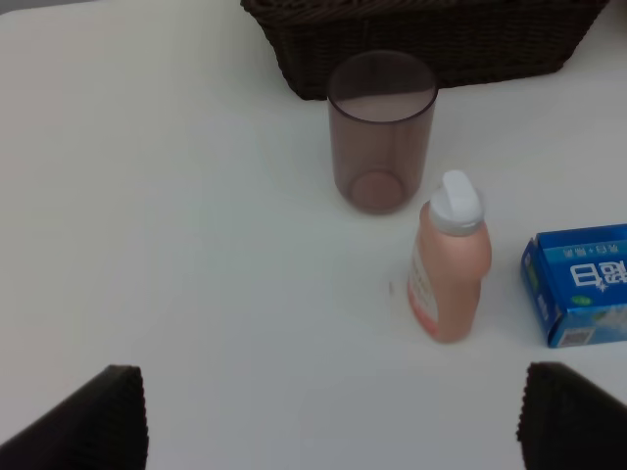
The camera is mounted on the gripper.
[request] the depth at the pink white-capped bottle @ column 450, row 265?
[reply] Approximately 31.9 cm.
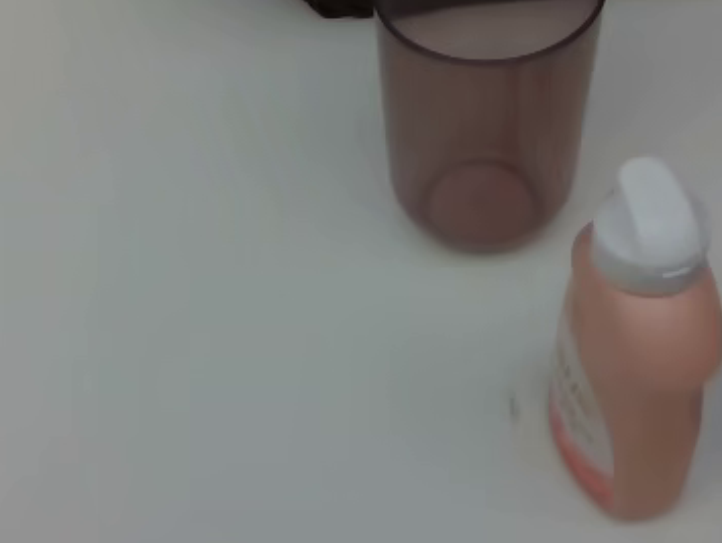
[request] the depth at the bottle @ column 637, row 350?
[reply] Approximately 31.8 cm.
